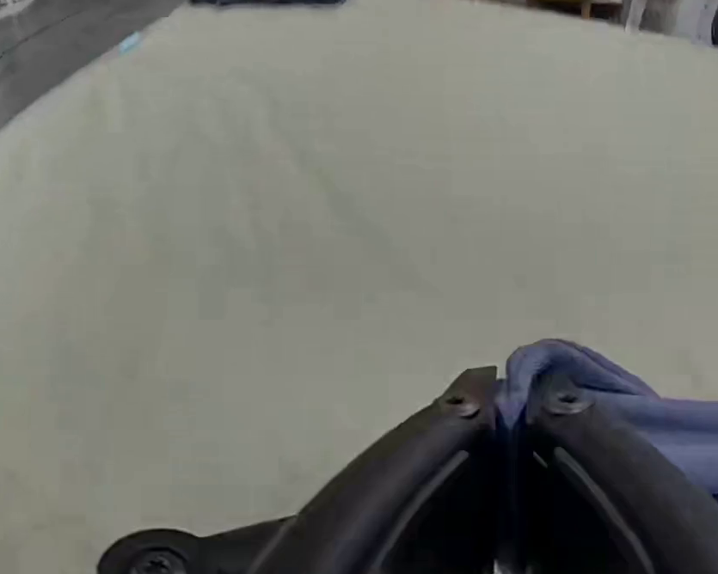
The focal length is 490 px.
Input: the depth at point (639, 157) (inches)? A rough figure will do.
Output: 18 in
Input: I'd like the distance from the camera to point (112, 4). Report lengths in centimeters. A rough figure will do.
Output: 260 cm
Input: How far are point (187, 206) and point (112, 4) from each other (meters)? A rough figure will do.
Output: 3.09 m
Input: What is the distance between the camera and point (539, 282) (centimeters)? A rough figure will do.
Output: 37 cm
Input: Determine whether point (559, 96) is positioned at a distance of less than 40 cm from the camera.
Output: nope
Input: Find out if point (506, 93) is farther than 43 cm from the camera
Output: yep
